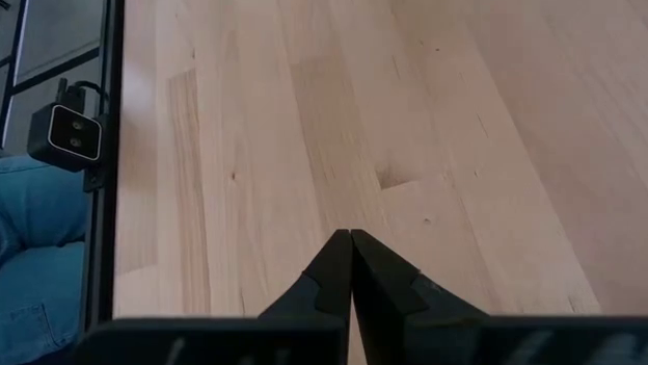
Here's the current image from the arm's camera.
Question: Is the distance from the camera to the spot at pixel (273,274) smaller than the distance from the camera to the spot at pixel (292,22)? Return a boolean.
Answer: True

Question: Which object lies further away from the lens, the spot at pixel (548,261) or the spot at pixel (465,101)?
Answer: The spot at pixel (465,101), I'd say.

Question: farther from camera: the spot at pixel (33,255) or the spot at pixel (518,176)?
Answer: Probably the spot at pixel (33,255).

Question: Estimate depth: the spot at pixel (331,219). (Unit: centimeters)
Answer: Depth: 23.6 cm.

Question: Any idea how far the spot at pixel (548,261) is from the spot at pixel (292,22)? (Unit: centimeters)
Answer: approx 27.4 cm

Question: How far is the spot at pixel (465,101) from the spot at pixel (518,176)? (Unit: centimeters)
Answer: Around 6.3 cm.

